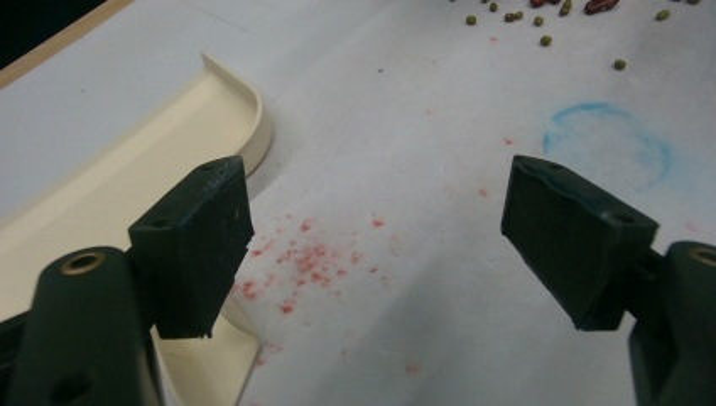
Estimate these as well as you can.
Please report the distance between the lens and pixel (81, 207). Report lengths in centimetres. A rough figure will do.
20 centimeters

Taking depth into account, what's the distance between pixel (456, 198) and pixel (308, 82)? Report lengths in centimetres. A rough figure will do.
12 centimeters

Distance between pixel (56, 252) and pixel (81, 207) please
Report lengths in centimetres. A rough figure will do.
3 centimeters

